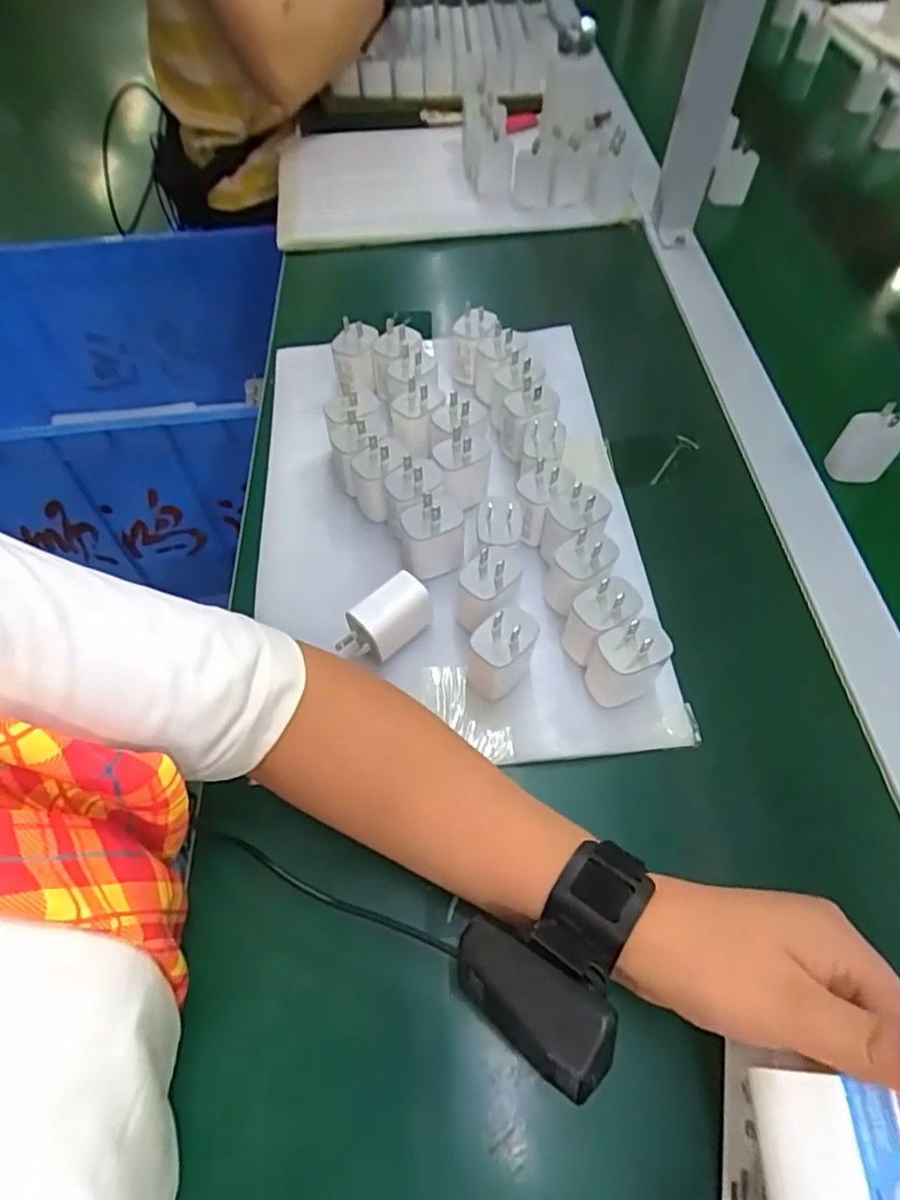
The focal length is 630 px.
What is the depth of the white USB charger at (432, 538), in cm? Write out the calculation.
Opposite edges: (427, 494), (427, 581)
True span ≈ 5.9 cm
Apparent span = 581 - 494 = 87 px
Depth = focal length × true span / apparent span = 630 × 5.9 / 87 = 42.7 cm
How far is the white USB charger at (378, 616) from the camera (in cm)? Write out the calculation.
Opposite edges: (339, 653), (425, 587)
True span ≈ 6.9 cm
Apparent span = √((425 - 339)² + (653 - 587)²) = 108 px
Depth = focal length × true span / apparent span = 630 × 6.9 / 108 = 40.2 cm
